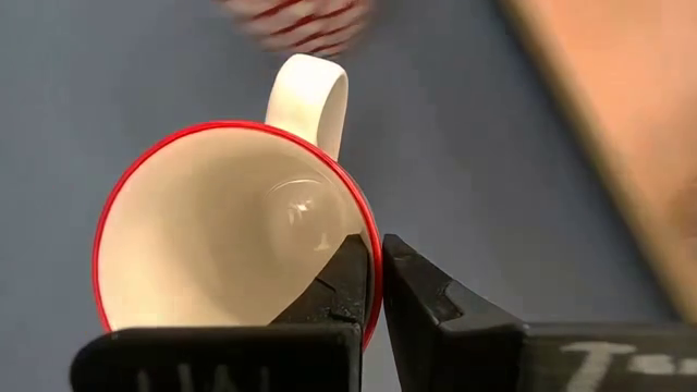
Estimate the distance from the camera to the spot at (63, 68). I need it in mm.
276
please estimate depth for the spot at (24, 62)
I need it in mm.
282
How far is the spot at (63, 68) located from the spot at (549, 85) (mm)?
358
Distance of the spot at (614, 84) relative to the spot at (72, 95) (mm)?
368
